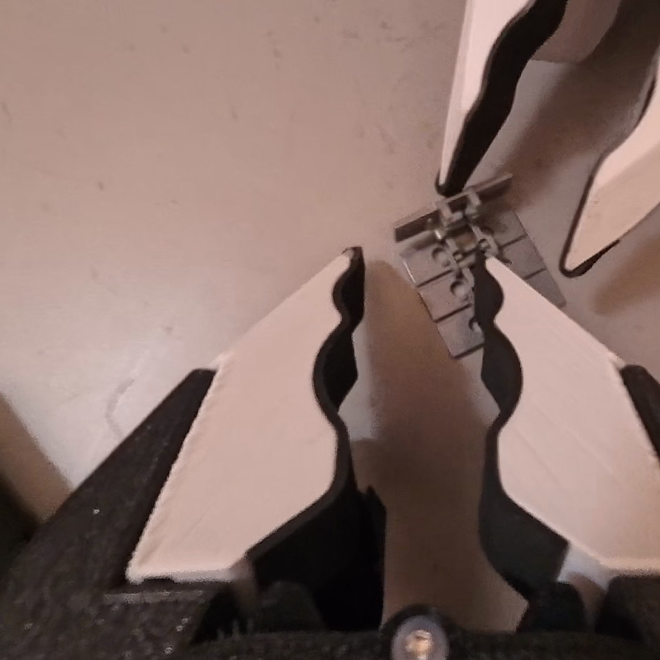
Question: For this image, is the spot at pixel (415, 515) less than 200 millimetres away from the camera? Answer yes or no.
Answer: yes

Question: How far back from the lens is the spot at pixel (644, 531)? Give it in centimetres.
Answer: Close to 6.1 centimetres.

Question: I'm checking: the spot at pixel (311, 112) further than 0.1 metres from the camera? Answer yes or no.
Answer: yes

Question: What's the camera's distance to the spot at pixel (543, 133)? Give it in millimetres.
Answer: Around 161 millimetres.

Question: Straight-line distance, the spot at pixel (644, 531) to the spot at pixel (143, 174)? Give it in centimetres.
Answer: Estimated: 17.1 centimetres.

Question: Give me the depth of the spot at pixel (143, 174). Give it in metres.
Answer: That's 0.180 metres.

